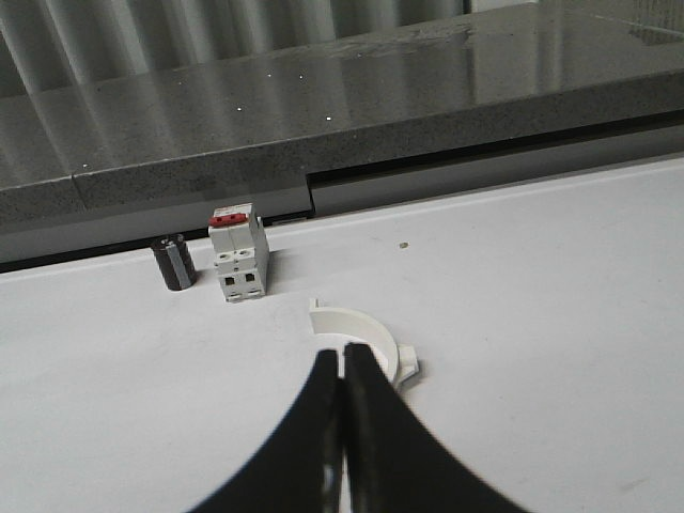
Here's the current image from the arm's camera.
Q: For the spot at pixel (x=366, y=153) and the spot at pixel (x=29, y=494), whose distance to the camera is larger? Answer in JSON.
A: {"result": "spot at pixel (x=366, y=153)"}
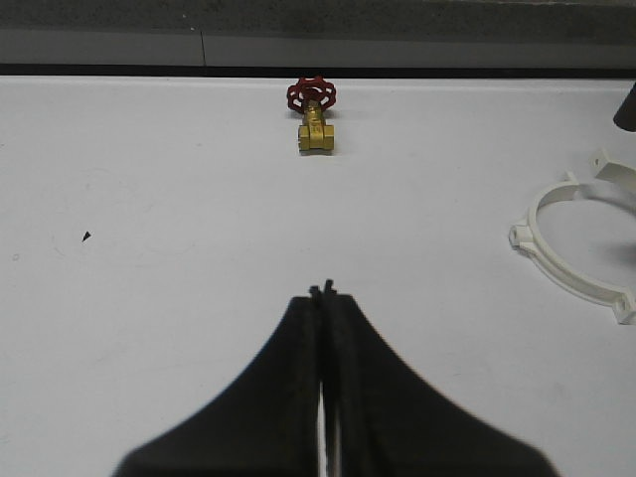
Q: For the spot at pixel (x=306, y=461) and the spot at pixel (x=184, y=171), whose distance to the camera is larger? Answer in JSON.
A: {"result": "spot at pixel (x=184, y=171)"}
